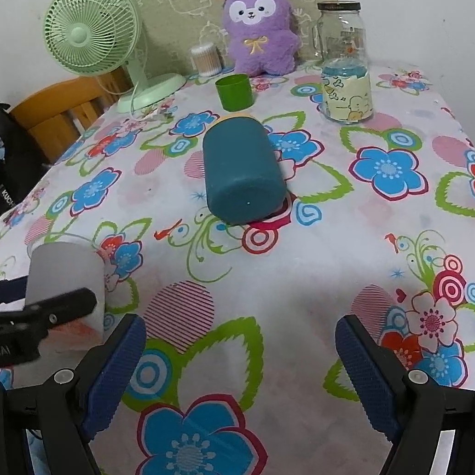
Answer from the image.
The real width of the dark teal bottle at (246, 185) is roughly 60 mm.
